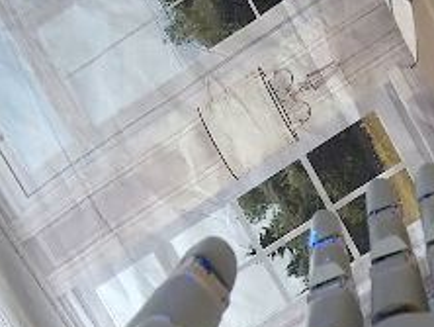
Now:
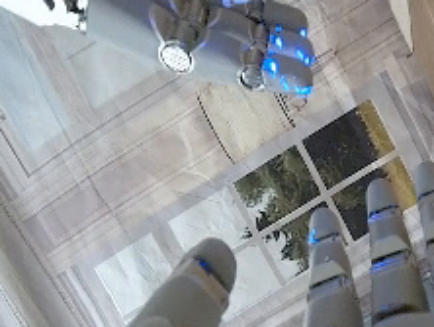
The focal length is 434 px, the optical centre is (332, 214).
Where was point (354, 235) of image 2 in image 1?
[360, 249]
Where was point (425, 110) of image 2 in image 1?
[430, 120]
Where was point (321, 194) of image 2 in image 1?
[326, 208]
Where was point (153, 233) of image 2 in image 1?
[155, 253]
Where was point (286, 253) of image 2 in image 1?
[291, 270]
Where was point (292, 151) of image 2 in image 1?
[296, 165]
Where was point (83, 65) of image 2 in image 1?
[82, 83]
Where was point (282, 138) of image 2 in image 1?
[286, 152]
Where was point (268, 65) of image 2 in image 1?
moved
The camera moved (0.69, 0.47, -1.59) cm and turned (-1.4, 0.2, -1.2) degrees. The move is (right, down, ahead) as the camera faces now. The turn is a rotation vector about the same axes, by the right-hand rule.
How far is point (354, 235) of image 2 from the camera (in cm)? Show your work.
Match in image 1: (360, 249)
Lens distortion: small
Without the rotation = (360, 249) rotated by (1.4, -0.2, 1.2) degrees = (358, 239)
Shift in x = 358 - 354 = 4 px, too small to triangulate
Estimated depth ~ 67.7 cm
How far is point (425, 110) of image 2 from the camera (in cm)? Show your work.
Match in image 1: (430, 120)
Lens distortion: small, but non-square pixels can throw off triangulation
Estimated depth ~ 65.7 cm
